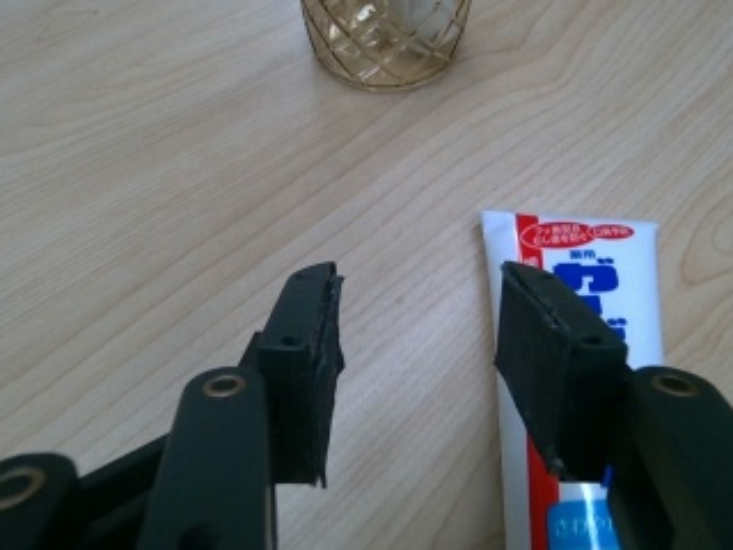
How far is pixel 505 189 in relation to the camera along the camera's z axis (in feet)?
0.638

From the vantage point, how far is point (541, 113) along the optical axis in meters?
0.210

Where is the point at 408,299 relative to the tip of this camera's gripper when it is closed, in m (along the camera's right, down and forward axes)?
(0.005, 0.001, 0.063)

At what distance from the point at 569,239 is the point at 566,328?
0.099 metres

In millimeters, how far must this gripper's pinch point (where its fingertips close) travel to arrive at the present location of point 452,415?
61

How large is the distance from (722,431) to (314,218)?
0.152 metres

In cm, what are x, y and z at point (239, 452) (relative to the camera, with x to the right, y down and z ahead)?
(-1.5, 2.0, 5.7)

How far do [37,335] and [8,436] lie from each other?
0.034m

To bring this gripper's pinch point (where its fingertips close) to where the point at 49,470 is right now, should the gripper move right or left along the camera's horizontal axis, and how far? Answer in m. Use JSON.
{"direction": "left", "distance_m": 0.046}

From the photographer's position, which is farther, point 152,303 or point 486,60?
point 486,60

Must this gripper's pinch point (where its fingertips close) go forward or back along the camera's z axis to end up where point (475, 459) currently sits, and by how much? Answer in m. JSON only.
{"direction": "forward", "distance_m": 0.039}

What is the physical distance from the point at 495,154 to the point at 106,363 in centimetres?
16.5

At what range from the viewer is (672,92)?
212 millimetres

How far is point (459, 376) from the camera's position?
163mm

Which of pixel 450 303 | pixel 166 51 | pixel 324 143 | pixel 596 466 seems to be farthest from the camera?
pixel 166 51

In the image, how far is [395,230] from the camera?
18.8cm

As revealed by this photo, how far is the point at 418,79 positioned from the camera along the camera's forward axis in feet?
0.703

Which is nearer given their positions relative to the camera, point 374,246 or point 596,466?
point 596,466

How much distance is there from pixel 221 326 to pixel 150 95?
120 millimetres

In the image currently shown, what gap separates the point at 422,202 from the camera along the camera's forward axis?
0.193 m

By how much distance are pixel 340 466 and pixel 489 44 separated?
0.193m

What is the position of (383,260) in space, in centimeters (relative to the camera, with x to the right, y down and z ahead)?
(0.6, -0.5, 18.3)

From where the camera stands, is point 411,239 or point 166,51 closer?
point 411,239

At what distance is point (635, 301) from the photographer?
5.91 inches

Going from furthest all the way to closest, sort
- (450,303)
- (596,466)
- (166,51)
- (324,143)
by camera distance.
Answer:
(166,51), (324,143), (450,303), (596,466)

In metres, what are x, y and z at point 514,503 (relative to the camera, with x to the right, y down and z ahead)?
(0.040, 0.062, 0.133)

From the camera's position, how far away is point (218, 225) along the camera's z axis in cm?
19.2
